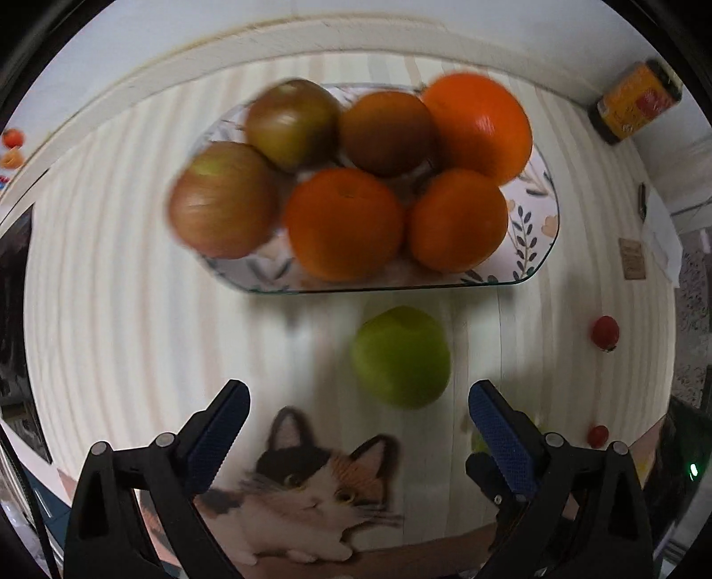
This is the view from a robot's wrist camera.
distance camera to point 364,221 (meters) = 0.12
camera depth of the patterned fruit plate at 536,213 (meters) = 0.17
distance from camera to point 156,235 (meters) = 0.17
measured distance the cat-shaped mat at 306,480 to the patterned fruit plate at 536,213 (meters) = 0.26
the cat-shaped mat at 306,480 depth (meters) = 0.17
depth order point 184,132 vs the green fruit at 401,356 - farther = point 184,132
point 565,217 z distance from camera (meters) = 0.19
